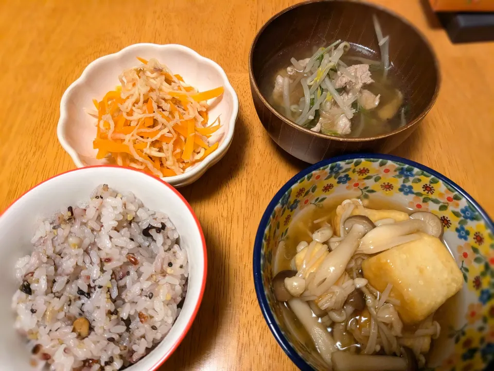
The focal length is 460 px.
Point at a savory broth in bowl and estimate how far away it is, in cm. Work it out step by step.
Location: (337, 89)
Endpoints: (266, 78), (405, 102)
Size in the image = sqrt((405 - 266)**2 + (102 - 78)**2) = 141 px
Real size ~ 10.1 cm
Depth = focal length * real size / size in the image = 460 * 10.1 / 141 = 33.0 cm
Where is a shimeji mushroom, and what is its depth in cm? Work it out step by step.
Location: (400, 232)
Endpoints: (357, 250), (439, 220)
Size in the image = sqrt((439 - 357)**2 + (250 - 220)**2) = 87 px
Real size ~ 5.0 cm
Depth = focal length * real size / size in the image = 460 * 5.0 / 87 = 26.4 cm
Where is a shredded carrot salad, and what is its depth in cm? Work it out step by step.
Location: (156, 121)
Endpoints: (94, 113), (218, 132)
Size in the image = sqrt((218 - 94)**2 + (132 - 113)**2) = 125 px
Real size ~ 8.4 cm
Depth = focal length * real size / size in the image = 460 * 8.4 / 125 = 30.9 cm
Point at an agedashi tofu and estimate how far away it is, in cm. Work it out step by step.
Location: (415, 276)
Endpoints: (362, 267), (462, 283)
Size in the image = sqrt((462 - 362)**2 + (283 - 267)**2) = 101 px
Real size ~ 5.5 cm
Depth = focal length * real size / size in the image = 460 * 5.5 / 101 = 25.0 cm
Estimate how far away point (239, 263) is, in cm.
28.9
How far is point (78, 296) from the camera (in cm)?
23.7
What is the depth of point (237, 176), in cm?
32.0
